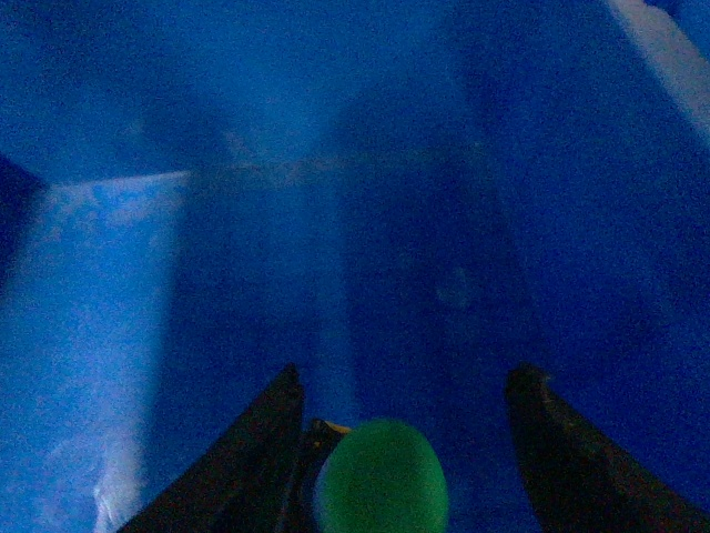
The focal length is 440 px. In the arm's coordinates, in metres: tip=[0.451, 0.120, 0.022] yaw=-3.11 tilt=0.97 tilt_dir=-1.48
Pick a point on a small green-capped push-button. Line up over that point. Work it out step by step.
Small green-capped push-button: pixel (379, 486)
Spot straight below the gripper: (400, 440)
Error right in the picture ~ -0.005 m
Error up in the picture ~ -0.024 m
Picture right, in the arm's axes = (cos(yaw), sin(yaw)) = (cos(-3.11), sin(-3.11)) = (-1.000, -0.032)
Picture up, in the arm's axes = (-sin(yaw), cos(yaw)) = (0.032, -1.000)
Move = error right * picture right + error up * picture up = -0.005 * (-1.000, -0.032) + (-0.024) * (0.032, -1.000) = (0.004, 0.024) m
Goal = tip + move = (0.451, 0.120) + (0.004, 0.024) = (0.455, 0.144) m
Length of the move = sqrt(0.004**2 + 0.024**2) = 0.024 m
Already lined up (within 0.02 m)? 0.024 >= 0.02, so no
